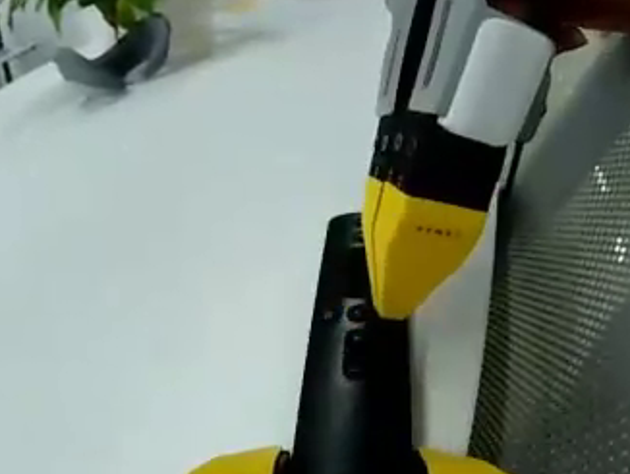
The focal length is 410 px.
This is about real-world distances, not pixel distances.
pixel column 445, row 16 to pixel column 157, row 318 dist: 16.8 cm
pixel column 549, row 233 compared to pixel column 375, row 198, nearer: Pixel column 375, row 198
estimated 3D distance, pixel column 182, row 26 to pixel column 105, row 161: 32.9 cm
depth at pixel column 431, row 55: 9.0 cm
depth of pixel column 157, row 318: 18.0 cm
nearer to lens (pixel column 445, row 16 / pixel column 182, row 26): Pixel column 445, row 16
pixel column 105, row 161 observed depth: 31.5 cm
